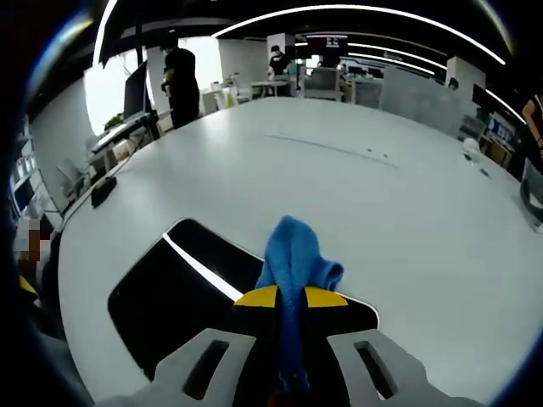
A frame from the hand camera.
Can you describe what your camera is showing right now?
My gripper is holding a blue cloth over a flat, glossy black rectangular object on a white table, with people and desks in an office-like room behind it.
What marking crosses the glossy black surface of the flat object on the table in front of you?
A bright white streak
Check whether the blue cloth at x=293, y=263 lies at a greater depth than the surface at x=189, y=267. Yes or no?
no
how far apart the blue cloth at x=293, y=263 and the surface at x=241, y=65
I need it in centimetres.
599 cm
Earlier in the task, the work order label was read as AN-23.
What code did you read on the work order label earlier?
AN-23
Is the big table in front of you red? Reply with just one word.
No
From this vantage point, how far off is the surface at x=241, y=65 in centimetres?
407 cm
